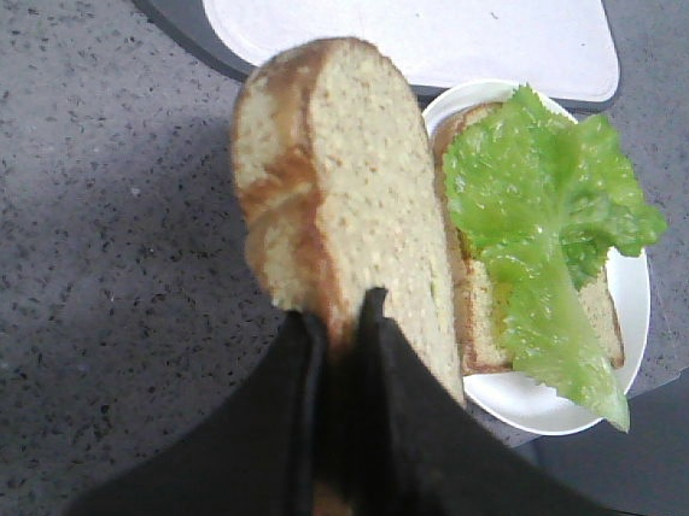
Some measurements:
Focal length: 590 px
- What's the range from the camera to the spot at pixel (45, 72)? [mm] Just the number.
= 215
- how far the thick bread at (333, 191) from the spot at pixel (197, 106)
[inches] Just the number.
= 5.8
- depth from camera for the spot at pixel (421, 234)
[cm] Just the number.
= 15.8
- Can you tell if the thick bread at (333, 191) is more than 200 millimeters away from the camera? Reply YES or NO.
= NO
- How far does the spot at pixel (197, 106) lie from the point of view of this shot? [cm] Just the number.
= 24.5
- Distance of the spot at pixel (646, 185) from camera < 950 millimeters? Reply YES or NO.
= YES
